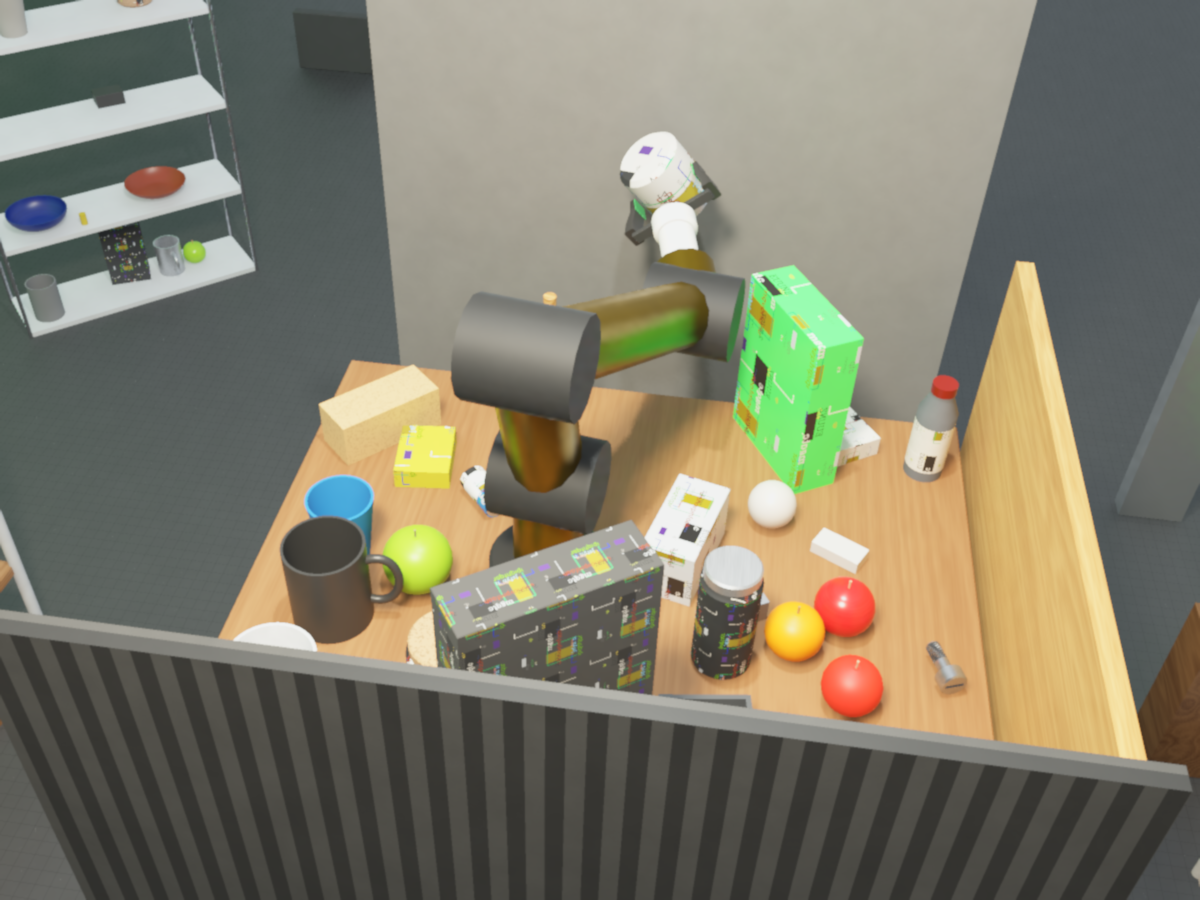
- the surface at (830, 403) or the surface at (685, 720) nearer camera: the surface at (685, 720)
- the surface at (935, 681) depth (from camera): 1.30m
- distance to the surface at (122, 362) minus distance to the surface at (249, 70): -1.24m
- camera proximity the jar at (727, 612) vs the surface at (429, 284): the jar at (727, 612)
